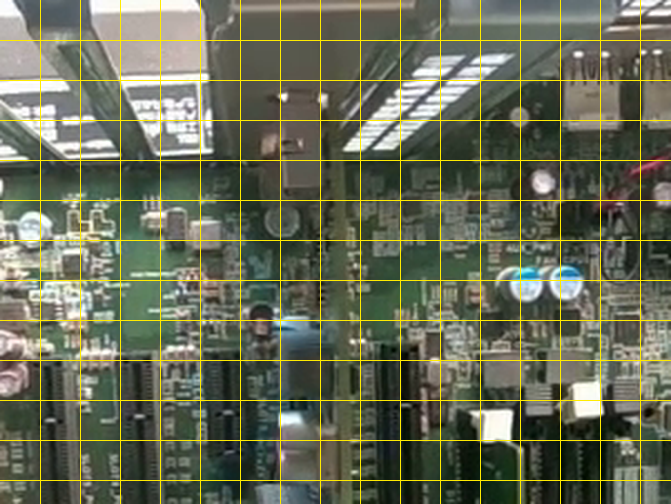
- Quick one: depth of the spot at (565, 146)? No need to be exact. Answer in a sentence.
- That's 214 mm.
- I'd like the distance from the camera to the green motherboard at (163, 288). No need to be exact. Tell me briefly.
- Depth: 206 mm.
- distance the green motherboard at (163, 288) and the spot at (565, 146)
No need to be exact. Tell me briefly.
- Estimated: 99 mm.
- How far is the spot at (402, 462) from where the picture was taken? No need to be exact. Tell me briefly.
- 207 mm from the camera.
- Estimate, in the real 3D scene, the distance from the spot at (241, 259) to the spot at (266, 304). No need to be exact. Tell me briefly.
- Looks like 12 mm.
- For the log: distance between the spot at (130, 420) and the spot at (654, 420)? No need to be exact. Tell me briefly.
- ~128 mm
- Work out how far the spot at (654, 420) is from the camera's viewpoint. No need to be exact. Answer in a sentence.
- I'd say 219 mm.
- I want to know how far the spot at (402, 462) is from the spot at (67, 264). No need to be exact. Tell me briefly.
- About 92 mm, straight-line.
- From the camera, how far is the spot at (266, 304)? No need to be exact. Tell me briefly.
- Depth: 209 mm.
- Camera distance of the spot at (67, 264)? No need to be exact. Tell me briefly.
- Maybe 204 mm.
